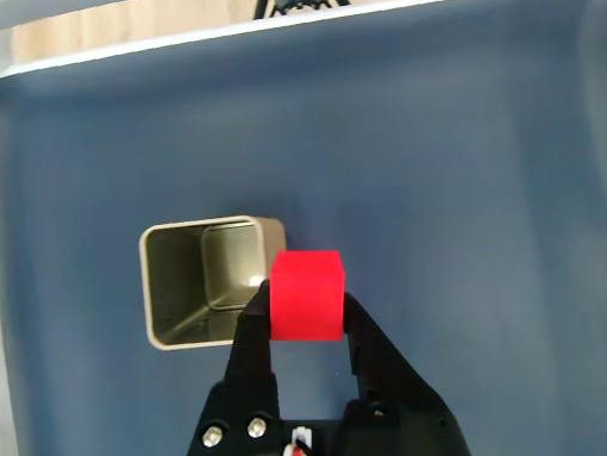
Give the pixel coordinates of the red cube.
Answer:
(307,293)

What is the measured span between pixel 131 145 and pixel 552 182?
1.113ft

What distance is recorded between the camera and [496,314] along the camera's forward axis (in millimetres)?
230

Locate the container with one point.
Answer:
(158, 285)

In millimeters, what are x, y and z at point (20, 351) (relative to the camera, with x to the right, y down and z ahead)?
(-239, 105, 257)

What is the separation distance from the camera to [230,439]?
75 mm

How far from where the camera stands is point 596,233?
0.717 feet

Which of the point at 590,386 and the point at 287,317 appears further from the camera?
the point at 590,386

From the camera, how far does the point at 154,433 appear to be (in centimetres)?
25.2

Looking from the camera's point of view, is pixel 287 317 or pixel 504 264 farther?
pixel 504 264

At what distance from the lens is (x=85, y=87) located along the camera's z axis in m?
0.24

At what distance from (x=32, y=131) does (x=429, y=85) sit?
0.32 metres

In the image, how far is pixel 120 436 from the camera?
253 mm

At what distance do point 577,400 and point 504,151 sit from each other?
20.6cm

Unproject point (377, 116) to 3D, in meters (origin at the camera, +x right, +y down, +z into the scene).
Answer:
(0.059, -0.088, 0.229)

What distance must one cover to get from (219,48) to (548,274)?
0.31 metres

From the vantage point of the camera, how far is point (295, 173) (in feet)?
0.79

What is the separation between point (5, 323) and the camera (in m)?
0.26
